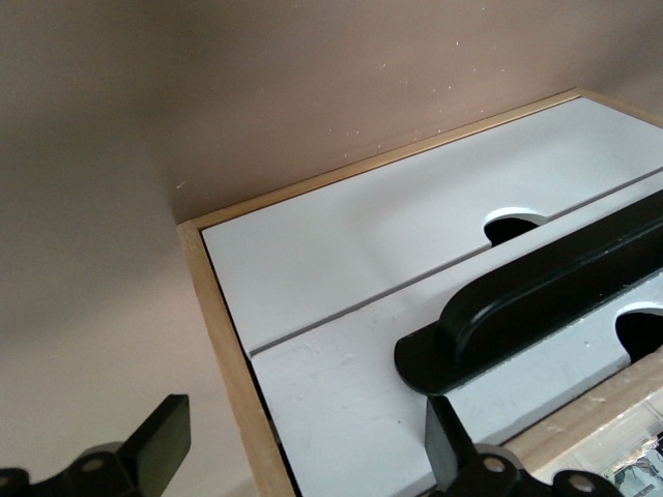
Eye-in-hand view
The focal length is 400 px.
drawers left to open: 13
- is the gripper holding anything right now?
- nothing, it looks empty
- Tell me: the point at column 612, row 42 or the point at column 605, row 192, which is nearer the camera?
- the point at column 605, row 192
- Which one is closer up, the point at column 377, row 50 or the point at column 223, row 304?
- the point at column 223, row 304
- What is the depth value of the spot at column 539, row 300 in m? Round it.
- 0.17 m
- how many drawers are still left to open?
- there are 13 drawers left to open.
- Give me the depth of the point at column 114, row 100. In m, please. Round it.
- 0.20 m
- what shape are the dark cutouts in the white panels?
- they're rounded, roughly like half circles.
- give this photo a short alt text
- wrist view of a wood-framed white drawer unit
